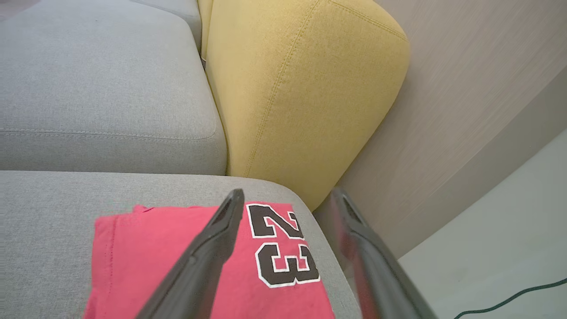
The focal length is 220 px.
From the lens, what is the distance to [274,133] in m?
0.436

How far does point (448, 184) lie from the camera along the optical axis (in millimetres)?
422

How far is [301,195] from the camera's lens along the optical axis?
0.603 m

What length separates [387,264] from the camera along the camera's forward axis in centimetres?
6.4

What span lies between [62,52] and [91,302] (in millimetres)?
598

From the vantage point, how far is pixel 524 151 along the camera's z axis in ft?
1.114

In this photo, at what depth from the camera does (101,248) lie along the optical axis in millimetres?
186

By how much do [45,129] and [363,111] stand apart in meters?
0.577

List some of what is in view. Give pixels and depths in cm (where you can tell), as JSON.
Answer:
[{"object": "garment", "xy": [133, 256], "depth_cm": 18.7}, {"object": "pale floor", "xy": [496, 230], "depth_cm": 37.9}, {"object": "yellow backrest", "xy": [301, 88], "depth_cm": 37.9}, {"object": "grey seat cushion", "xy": [53, 195], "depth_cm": 24.7}, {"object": "cable", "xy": [509, 300]}]

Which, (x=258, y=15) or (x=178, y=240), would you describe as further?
(x=258, y=15)

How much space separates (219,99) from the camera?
27.11 inches

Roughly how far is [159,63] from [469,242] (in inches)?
33.82

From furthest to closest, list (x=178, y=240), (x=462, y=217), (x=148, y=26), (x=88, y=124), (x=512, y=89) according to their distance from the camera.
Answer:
(x=148, y=26)
(x=462, y=217)
(x=88, y=124)
(x=512, y=89)
(x=178, y=240)

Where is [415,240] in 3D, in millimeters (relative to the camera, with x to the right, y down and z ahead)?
(310, 150, 511)

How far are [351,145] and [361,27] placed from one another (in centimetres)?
23.7

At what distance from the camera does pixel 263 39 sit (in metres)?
0.398

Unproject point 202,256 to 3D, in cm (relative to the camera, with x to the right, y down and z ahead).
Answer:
(-2.7, 2.6, 7.1)
